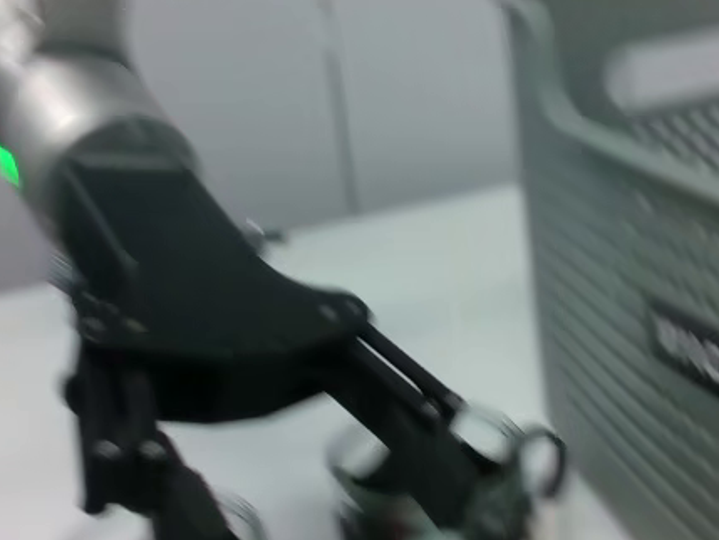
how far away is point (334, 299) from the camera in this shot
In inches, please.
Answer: 12.9 in
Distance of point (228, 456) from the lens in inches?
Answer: 19.3 in
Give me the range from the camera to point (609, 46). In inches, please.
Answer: 17.3 in
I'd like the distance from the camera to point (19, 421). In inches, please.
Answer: 21.8 in
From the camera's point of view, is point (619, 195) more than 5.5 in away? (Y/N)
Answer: Y
